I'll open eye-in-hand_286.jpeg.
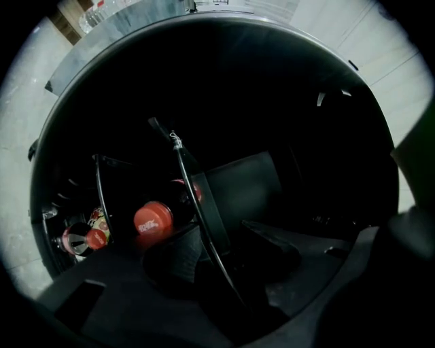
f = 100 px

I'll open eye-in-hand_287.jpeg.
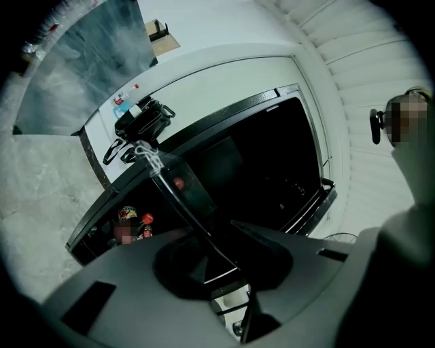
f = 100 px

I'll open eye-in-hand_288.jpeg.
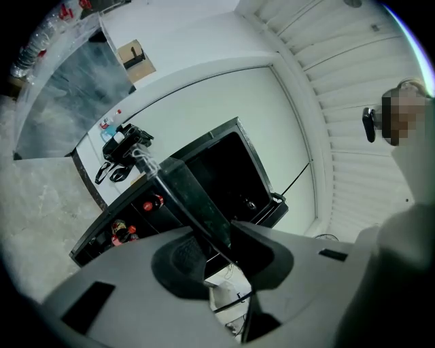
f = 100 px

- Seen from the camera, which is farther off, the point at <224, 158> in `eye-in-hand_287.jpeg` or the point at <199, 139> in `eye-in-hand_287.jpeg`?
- The point at <224, 158> in `eye-in-hand_287.jpeg`.
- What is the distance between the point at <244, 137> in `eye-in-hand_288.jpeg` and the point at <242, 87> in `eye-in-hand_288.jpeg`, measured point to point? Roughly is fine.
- 44in.
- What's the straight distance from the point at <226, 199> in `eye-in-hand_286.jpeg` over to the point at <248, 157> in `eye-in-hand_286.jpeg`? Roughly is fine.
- 6in.
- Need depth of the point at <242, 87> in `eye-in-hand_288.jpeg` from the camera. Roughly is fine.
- 39in.
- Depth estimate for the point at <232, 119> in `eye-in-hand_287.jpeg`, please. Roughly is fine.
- 7in.
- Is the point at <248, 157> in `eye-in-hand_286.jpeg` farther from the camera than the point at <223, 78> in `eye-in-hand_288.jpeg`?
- Nope.
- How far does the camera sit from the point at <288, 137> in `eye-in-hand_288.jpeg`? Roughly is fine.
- 50in.
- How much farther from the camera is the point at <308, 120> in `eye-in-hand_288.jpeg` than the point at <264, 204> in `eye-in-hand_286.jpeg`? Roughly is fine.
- 36in.
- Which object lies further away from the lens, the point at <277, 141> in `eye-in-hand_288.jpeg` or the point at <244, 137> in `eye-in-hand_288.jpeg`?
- The point at <277, 141> in `eye-in-hand_288.jpeg`.
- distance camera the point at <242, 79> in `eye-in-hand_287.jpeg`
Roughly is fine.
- 30in.
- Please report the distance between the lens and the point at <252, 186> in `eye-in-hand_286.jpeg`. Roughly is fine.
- 13in.
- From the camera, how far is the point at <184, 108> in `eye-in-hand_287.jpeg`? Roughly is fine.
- 29in.
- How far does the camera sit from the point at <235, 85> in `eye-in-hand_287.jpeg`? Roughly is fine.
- 30in.
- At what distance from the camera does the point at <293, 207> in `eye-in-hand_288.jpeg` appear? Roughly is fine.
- 59in.
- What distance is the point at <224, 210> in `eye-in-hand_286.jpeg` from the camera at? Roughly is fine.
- 13in.
